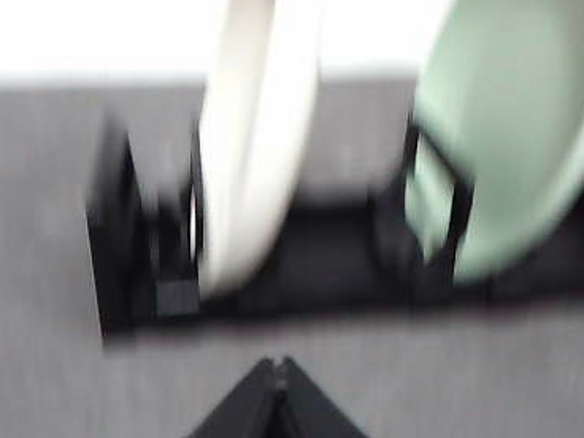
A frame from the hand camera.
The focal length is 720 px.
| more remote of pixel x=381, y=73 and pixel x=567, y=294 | pixel x=381, y=73 |
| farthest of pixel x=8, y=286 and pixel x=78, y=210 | pixel x=78, y=210 |
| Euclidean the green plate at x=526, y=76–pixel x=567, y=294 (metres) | 0.125 |
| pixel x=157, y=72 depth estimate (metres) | 0.732 |
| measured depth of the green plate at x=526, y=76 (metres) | 0.415 |
